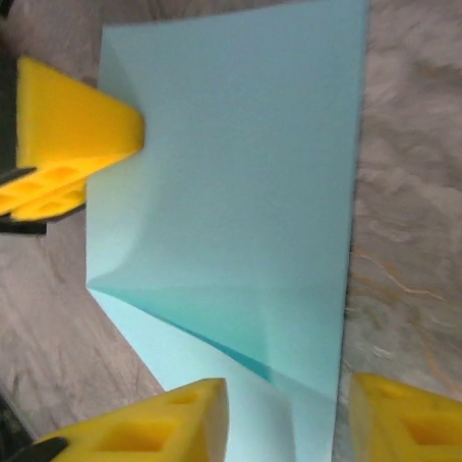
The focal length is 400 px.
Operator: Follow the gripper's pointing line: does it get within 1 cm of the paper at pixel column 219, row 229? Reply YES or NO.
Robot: NO.
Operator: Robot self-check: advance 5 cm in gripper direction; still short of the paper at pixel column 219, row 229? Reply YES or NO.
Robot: YES.
